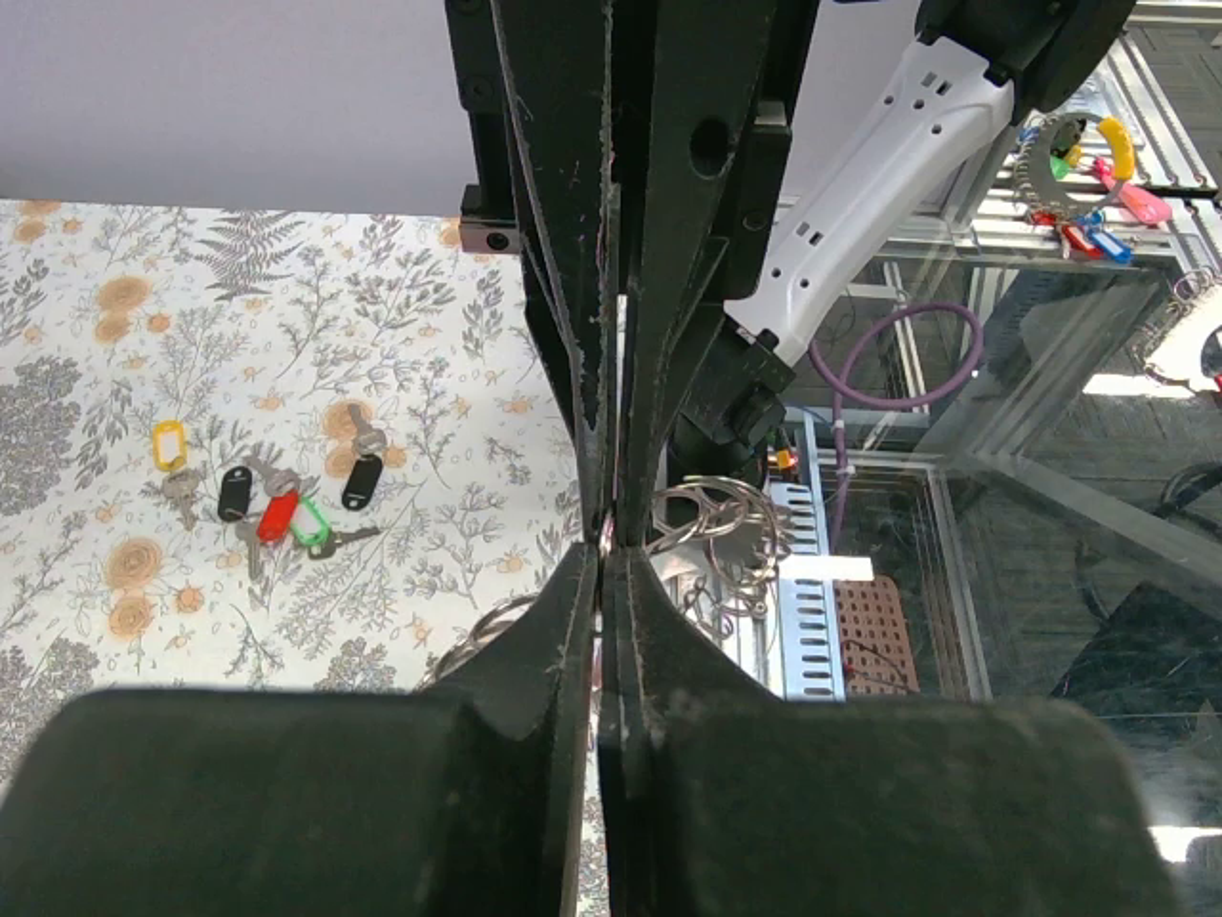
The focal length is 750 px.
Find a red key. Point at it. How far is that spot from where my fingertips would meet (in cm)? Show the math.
Where the fingertips would meet: pixel (596, 561), depth ≈ 14.9 cm
Red key: pixel (273, 526), depth ≈ 53.9 cm
Forward = object depth - fingertip depth = 53.9 - 14.9 = 39.0 cm
Right of the fingertips ≈ -24.5 cm
Down from the fingertips ≈ 2.3 cm
Distance = √(forward² + right² + down²) = √(39.0² + (-24.5)² + 2.3²) = 46.1 cm
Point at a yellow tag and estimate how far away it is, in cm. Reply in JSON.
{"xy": [167, 434], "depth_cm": 58.4}
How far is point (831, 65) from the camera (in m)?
0.66
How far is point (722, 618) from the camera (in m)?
0.51
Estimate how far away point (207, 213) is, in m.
0.72
